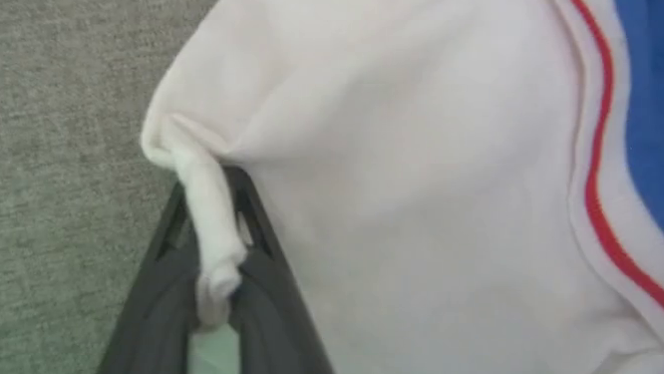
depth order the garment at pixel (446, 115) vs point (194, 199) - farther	The garment at pixel (446, 115).
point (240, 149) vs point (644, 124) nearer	Point (240, 149).
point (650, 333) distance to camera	12.0cm.
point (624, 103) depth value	11.8cm.
